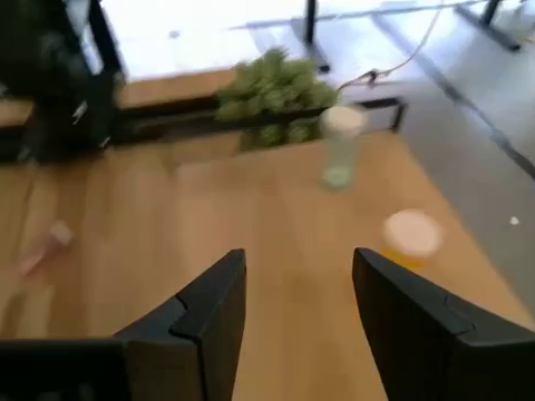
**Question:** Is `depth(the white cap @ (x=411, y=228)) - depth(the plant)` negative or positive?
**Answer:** negative

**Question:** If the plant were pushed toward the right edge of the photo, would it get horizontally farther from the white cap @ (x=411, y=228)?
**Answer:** no

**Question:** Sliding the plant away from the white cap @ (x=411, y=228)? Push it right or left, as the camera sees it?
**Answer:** left

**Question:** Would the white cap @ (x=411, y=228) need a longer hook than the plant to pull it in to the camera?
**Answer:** no

